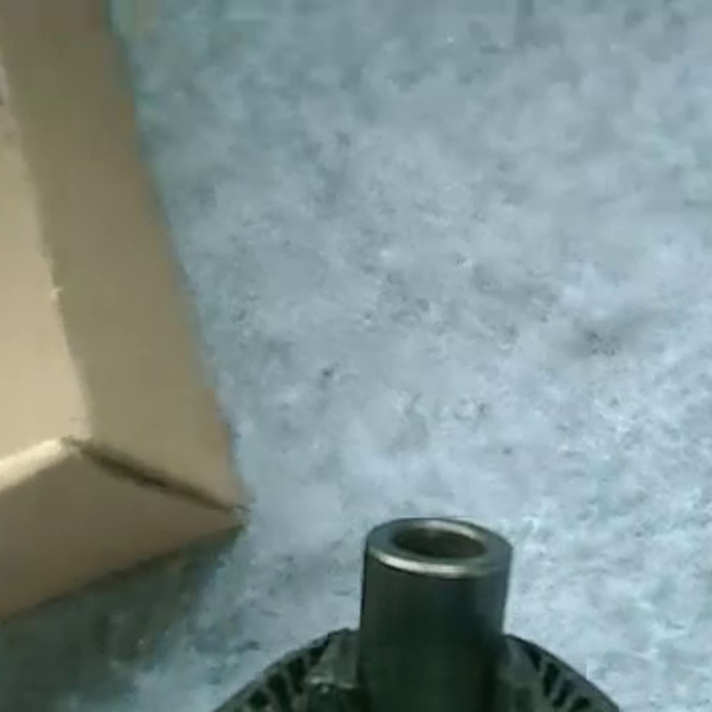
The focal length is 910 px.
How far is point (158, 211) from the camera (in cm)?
19.7
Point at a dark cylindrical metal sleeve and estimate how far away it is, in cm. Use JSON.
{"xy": [437, 575], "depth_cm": 10.4}
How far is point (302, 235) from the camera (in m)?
0.191
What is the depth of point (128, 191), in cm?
18.6
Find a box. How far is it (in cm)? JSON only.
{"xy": [67, 389], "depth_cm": 13.8}
